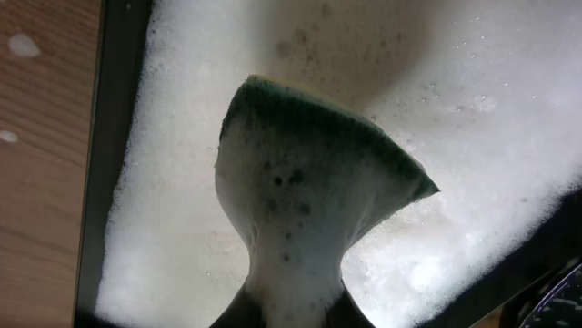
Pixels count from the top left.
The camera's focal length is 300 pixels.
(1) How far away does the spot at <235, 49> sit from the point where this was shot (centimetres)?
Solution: 10.2
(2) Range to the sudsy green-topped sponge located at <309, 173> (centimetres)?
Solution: 7.1
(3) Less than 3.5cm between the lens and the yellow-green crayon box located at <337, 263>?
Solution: not found
